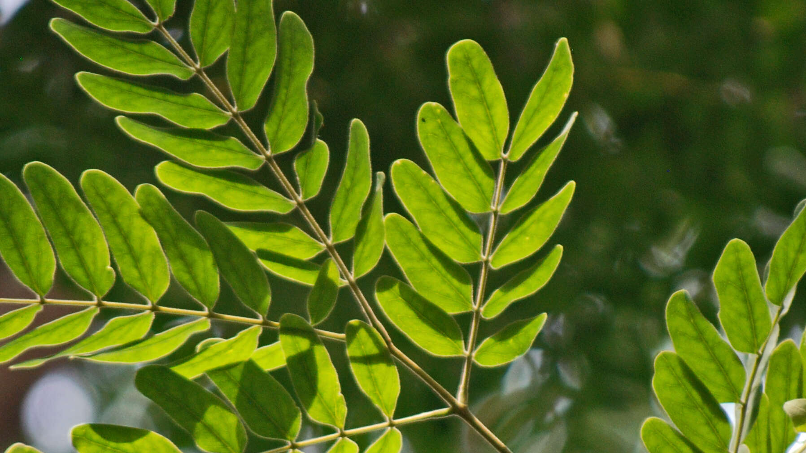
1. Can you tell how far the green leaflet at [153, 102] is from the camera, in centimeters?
about 23.9cm
